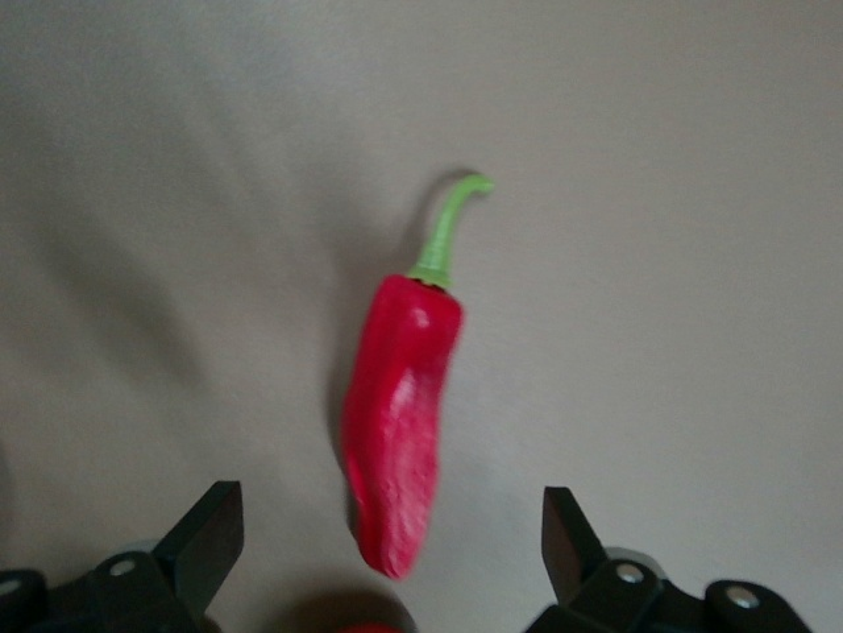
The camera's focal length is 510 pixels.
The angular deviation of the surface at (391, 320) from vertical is 34°.
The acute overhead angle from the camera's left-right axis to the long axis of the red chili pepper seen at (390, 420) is 76°.
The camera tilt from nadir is 18°.
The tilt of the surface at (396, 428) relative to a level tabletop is 3°.
